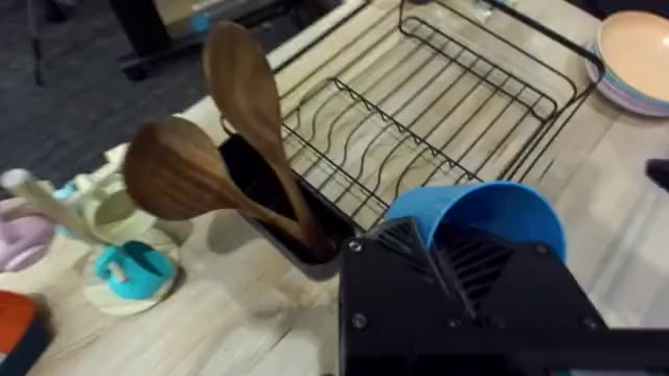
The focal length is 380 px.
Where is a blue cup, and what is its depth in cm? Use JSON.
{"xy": [500, 208], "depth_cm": 20.4}
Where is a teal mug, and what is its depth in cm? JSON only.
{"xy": [147, 266], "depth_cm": 37.2}
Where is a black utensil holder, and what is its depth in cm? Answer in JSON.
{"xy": [252, 173], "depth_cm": 45.1}
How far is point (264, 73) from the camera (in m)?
0.326
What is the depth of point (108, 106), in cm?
149.5
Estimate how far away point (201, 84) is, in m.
1.548
